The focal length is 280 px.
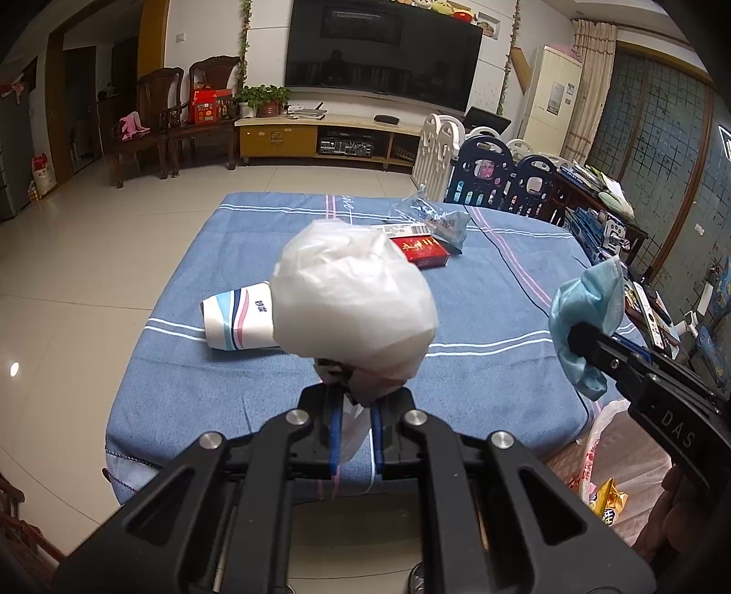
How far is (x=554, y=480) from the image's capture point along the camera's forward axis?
45mm

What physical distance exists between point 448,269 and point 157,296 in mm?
1057

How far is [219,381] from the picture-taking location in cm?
24.1

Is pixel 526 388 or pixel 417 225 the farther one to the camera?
pixel 417 225

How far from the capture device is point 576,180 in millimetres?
1049

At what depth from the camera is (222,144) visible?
6.872ft

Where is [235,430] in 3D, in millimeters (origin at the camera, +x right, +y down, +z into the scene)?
(-103, 119, 208)

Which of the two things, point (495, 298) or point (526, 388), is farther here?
point (495, 298)

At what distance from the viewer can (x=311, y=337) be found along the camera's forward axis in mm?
76

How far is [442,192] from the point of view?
146.1cm

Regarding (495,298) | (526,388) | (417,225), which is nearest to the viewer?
(526,388)

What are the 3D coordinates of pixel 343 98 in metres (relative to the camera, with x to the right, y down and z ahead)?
(-0.094, -1.705, 2.018)

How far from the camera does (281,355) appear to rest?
274mm

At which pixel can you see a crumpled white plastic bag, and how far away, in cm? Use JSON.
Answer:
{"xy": [353, 304], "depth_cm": 7.2}

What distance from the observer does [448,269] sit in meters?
0.42

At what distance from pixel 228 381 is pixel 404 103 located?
262.2 centimetres

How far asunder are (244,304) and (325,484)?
0.623 ft

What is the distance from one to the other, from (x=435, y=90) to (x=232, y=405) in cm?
271.8

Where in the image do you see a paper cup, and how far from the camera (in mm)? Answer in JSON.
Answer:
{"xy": [239, 322], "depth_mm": 252}
